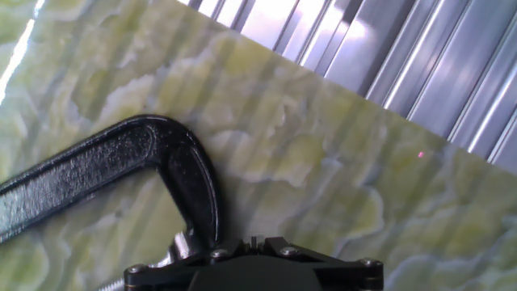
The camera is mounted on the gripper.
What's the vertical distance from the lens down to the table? It's 0.314 metres up.
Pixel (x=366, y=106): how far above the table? Its height is 0.000 metres.
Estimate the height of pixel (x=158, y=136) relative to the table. Its height is 0.015 metres.
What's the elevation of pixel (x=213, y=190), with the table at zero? It's 0.017 metres up.
